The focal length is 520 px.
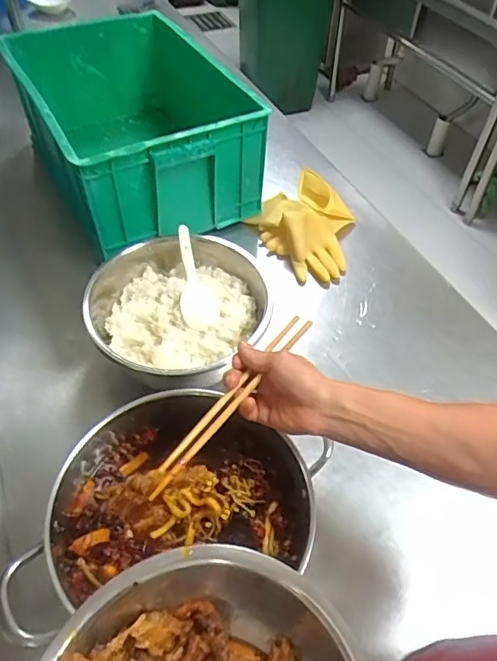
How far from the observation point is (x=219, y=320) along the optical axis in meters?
0.792

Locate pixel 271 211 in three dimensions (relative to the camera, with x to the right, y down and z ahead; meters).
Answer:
(0.046, -0.239, 1.037)

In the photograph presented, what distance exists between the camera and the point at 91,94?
122.5 centimetres

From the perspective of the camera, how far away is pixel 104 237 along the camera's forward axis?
914 millimetres

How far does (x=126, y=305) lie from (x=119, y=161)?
22.9 cm

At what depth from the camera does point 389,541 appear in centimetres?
66.1

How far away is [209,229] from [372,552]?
64.6 cm

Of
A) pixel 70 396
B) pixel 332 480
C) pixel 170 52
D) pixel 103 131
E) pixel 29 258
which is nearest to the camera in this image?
pixel 332 480

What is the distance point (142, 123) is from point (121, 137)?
63 millimetres

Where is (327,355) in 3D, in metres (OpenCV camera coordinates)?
(0.129, 0.040, 0.848)

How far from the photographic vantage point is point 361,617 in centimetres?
60.3

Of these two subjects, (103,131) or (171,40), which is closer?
(171,40)

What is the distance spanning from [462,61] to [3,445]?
2559 mm

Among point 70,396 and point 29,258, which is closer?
point 70,396

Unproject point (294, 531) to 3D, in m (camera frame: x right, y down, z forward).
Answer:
(0.054, 0.239, 0.626)

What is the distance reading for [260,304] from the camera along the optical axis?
2.704 feet

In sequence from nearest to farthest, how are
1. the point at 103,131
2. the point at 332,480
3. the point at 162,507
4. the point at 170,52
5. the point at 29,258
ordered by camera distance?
the point at 162,507 → the point at 332,480 → the point at 29,258 → the point at 170,52 → the point at 103,131

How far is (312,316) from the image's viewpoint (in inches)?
35.08

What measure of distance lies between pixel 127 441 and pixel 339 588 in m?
0.319

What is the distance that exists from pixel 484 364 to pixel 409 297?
0.175m

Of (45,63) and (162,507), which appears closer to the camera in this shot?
(162,507)

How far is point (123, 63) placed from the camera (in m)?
1.201

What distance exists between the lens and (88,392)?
799mm
